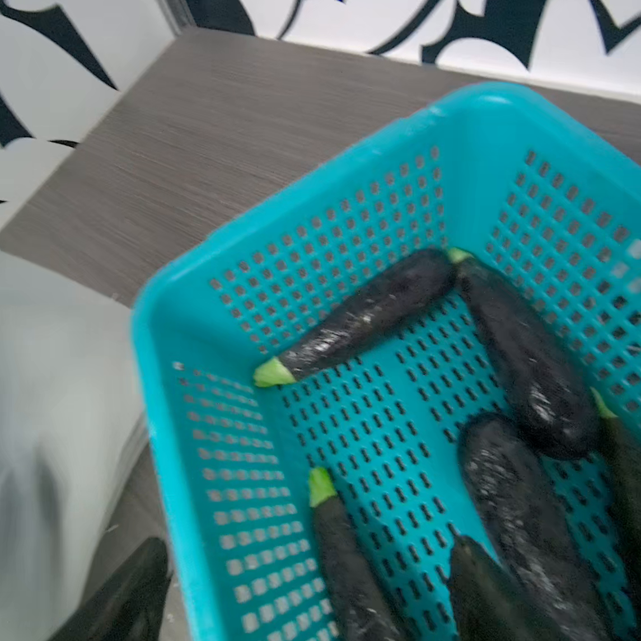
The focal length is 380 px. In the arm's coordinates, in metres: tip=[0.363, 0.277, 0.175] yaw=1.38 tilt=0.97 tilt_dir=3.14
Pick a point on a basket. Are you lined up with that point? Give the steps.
Basket: at (162, 466)
Spot straight below the gripper: (387, 552)
Gap right in the image ≈ -0.091 m
Gap up in the image ≈ 0.033 m
Image right, in the arm's axes = (cos(yaw), sin(yaw)) = (cos(1.38), sin(1.38)) = (0.190, 0.982)
Image up, in the arm's axes = (-sin(yaw), cos(yaw)) = (-0.982, 0.190)
Move = gap right × image right + gap up × image up = -0.091 × (0.190, 0.982) + 0.033 × (-0.982, 0.190) = (-0.050, -0.083) m
New position = tip + move = (0.363, 0.277) + (-0.050, -0.083) = (0.313, 0.194) m
Distance to move = √((-0.050)² + (-0.083)²) = 0.097 m
Lined up (within 0.02 m)? 0.097 ≥ 0.02, so no
